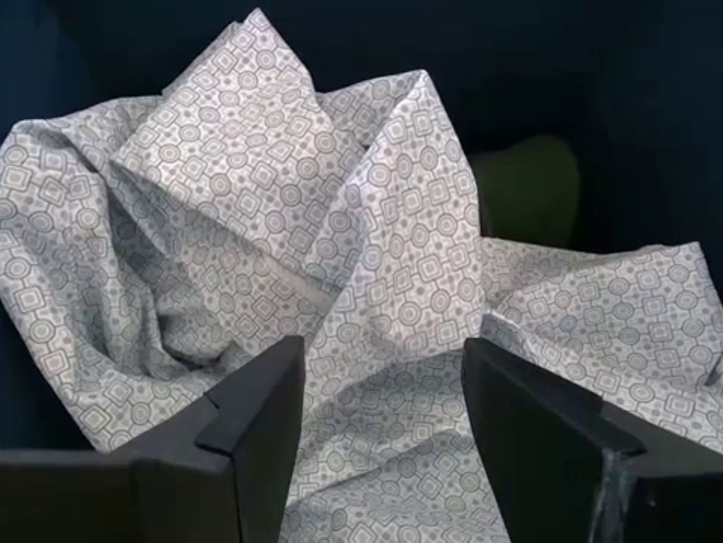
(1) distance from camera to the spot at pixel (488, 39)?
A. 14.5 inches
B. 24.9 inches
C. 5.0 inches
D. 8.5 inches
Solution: D
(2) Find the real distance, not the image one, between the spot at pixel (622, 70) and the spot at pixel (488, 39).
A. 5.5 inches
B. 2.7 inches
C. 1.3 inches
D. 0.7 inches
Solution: B
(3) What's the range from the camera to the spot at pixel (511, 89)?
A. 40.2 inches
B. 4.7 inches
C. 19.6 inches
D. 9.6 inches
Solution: D
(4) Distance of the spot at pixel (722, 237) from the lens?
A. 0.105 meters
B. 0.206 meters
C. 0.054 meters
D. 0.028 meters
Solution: B
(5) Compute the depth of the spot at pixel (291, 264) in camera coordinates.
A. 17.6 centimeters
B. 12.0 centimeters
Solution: A
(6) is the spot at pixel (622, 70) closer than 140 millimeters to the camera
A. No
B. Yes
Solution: A
